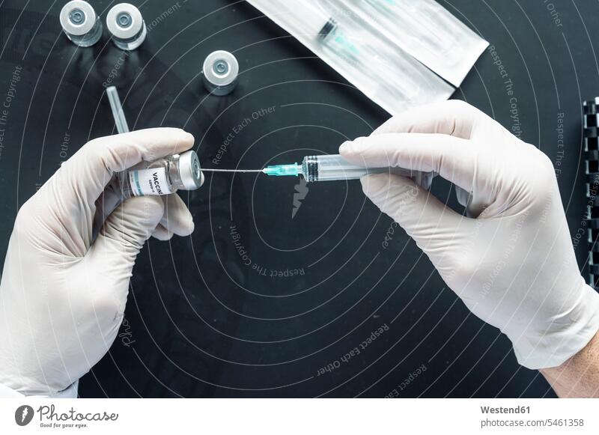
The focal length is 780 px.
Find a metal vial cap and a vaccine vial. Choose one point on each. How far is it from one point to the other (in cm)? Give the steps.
Metal vial cap: pixel (190, 171), depth: about 39.7 cm
Vaccine vial: pixel (162, 176), depth: about 39.9 cm
Gap across the image: about 1.5 cm
Depth gap = 39.9 - 39.7 = 0.2 cm
Straight-line distance = sqrt(gap across the image^2 + depth gap^2) = sqrt(1.5^2 + 0.2^2) = 1.5 cm
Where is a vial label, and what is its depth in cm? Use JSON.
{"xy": [149, 182], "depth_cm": 40.3}
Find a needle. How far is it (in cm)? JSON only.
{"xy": [232, 170], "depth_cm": 46.9}
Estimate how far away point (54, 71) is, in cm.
47.1
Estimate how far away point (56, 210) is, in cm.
40.8
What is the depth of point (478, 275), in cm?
41.0
